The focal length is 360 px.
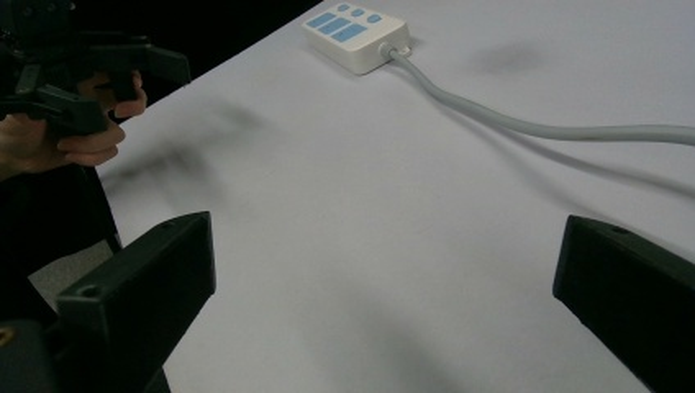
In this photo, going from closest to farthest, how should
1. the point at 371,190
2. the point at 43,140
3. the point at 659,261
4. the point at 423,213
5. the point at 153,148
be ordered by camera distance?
the point at 659,261 → the point at 423,213 → the point at 371,190 → the point at 43,140 → the point at 153,148

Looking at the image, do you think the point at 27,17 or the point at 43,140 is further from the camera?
the point at 43,140

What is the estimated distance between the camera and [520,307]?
0.16m

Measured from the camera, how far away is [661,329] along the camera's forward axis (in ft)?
0.21

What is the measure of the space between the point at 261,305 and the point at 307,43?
38.2cm

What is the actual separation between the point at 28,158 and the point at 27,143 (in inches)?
0.85

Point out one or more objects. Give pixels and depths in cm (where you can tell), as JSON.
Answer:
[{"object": "strip", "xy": [354, 30], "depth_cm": 38.2}, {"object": "cord", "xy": [525, 123]}]

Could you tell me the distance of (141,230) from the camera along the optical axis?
0.30 meters

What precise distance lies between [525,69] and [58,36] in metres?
0.38

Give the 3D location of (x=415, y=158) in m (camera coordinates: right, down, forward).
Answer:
(0.049, -0.027, 0.254)

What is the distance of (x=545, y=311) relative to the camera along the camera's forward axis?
0.513 feet

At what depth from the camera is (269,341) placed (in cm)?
19.3

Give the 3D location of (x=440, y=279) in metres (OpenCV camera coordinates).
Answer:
(0.048, 0.043, 0.184)

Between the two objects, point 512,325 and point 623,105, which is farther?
point 623,105

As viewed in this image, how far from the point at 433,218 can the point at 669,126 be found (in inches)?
4.78

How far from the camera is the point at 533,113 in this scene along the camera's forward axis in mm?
245

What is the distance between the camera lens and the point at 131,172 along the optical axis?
0.39 metres

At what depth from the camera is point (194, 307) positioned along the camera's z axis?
3.35 inches
